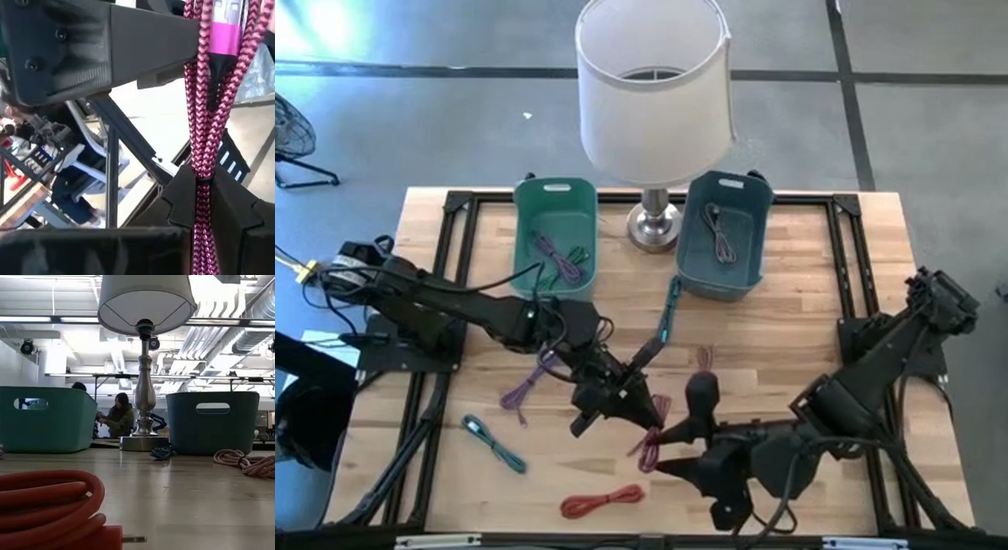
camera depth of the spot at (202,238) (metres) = 0.09
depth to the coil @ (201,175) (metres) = 0.09
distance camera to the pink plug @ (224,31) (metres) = 0.08
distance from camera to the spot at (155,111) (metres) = 3.58
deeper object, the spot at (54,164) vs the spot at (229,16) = spot at (54,164)
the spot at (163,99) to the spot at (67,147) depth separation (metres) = 1.89
